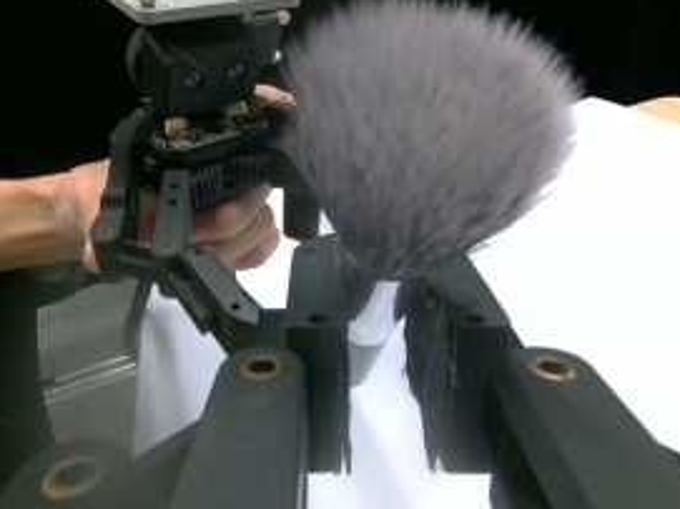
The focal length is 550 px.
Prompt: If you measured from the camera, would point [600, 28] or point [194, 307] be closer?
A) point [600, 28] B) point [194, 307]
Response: B

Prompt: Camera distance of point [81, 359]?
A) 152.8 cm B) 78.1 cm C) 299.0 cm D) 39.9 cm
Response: A

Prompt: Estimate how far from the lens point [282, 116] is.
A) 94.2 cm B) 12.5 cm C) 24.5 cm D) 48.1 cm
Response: C

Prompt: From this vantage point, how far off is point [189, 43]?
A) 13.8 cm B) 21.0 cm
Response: B

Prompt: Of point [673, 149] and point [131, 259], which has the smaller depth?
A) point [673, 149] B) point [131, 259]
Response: B

